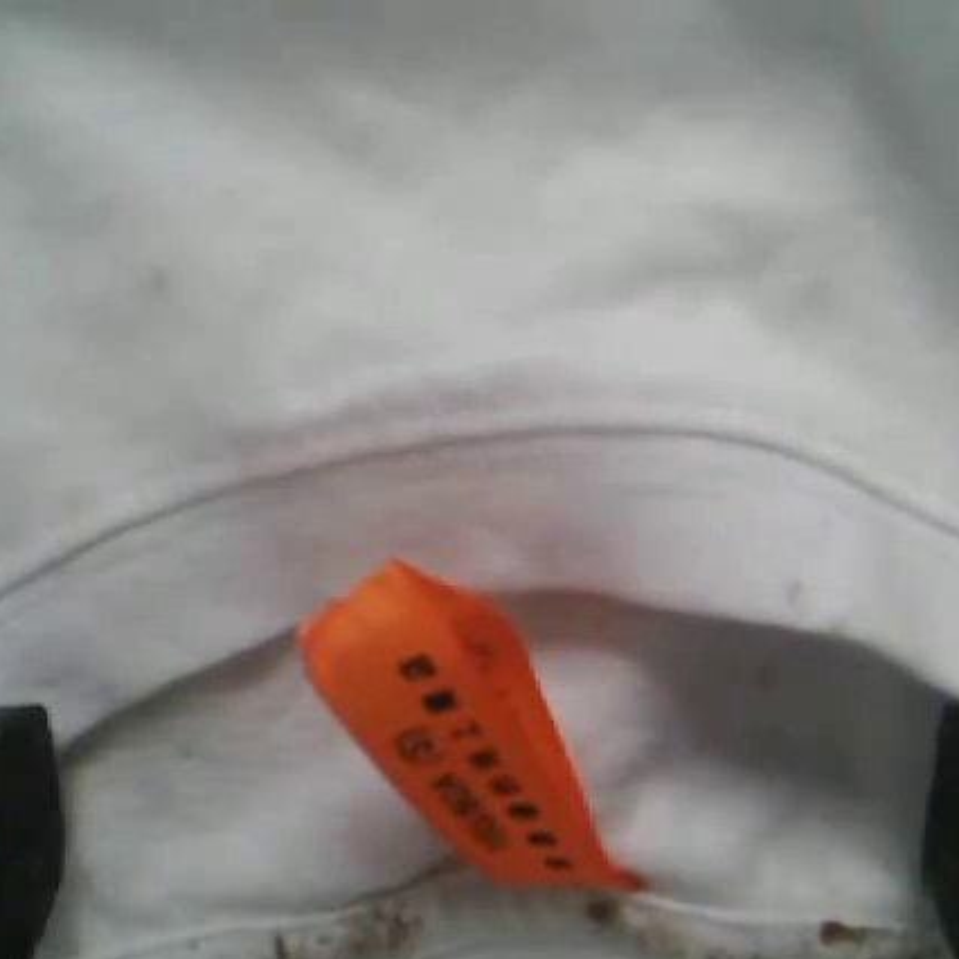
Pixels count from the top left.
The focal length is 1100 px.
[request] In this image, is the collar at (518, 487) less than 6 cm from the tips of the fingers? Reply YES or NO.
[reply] YES
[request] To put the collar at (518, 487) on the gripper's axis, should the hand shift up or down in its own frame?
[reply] up
